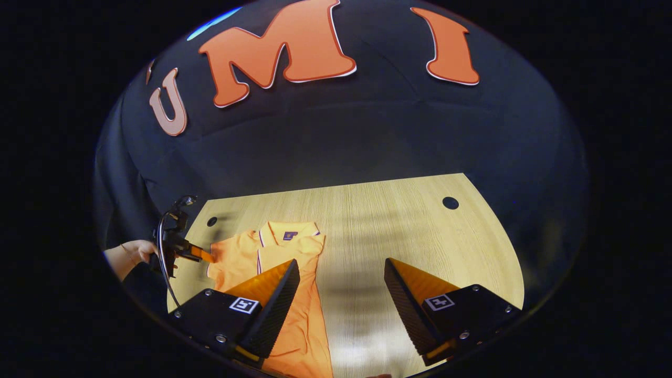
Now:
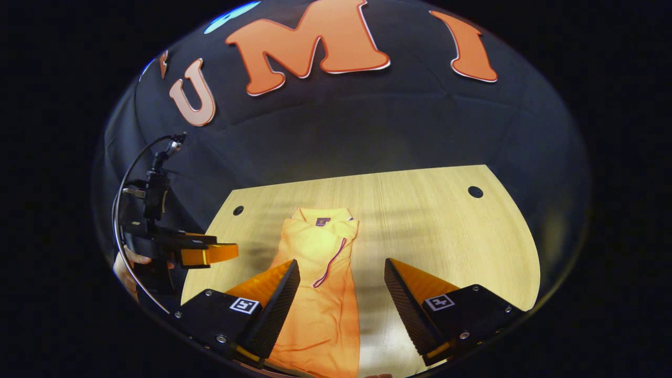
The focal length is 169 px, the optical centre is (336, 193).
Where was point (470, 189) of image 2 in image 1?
[445, 200]
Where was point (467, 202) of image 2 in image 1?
[441, 214]
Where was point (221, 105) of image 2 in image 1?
[192, 116]
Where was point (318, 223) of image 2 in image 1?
[285, 237]
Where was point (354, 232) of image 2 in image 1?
[320, 247]
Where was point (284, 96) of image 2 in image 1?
[251, 106]
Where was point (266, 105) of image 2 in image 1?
[234, 116]
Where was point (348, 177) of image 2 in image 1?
[318, 188]
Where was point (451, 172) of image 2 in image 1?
[426, 182]
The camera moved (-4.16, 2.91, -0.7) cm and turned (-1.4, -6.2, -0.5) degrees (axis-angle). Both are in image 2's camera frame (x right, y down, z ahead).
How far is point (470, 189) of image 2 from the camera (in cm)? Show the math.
In image 1: (445, 200)
Lens distortion: too large to triangulate
Depth: about 40.4 cm
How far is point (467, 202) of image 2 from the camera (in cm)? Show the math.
In image 1: (441, 214)
Lens distortion: too large to triangulate
Depth: about 37.3 cm
